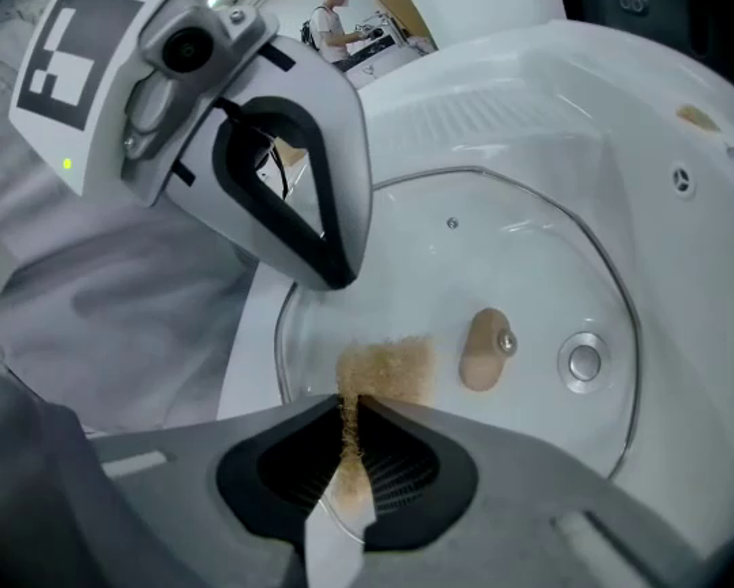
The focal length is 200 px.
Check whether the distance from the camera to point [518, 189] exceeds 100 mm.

yes

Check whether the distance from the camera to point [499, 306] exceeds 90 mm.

yes

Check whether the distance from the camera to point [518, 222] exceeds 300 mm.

no

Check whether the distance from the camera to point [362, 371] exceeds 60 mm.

yes

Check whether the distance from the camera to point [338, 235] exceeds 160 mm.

no

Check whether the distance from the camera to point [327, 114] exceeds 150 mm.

no

